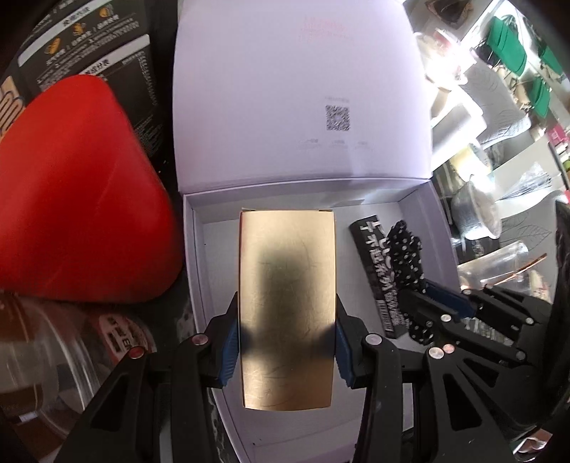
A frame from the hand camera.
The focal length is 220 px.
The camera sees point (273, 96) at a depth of twelve centimetres.
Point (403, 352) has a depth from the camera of seven centimetres.
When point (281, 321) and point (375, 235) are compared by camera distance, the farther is point (375, 235).
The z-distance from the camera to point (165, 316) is sixteen centimetres.
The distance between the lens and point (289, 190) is sixteen centimetres.
